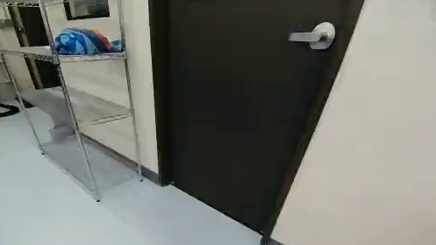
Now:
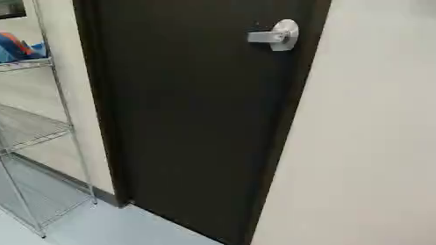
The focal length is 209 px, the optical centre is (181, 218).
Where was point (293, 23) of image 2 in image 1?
[331, 25]
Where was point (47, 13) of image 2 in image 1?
[127, 15]
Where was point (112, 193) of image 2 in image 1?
[157, 173]
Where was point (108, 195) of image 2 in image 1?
[153, 174]
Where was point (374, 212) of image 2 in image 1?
[393, 202]
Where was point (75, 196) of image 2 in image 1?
[126, 172]
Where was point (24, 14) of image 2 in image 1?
[107, 15]
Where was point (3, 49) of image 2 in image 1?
[92, 43]
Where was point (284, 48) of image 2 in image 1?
[321, 47]
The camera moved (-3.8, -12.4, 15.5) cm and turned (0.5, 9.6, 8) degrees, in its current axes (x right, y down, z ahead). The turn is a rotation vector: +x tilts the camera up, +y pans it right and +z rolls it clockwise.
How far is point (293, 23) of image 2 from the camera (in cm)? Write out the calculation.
Same point in image 1: (331, 25)
Lens distortion: too large to triangulate
Estimated depth ≈ 58.5 cm
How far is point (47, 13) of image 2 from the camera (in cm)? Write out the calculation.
Same point in image 1: (127, 15)
Lens distortion: too large to triangulate
Estimated depth ≈ 88.9 cm
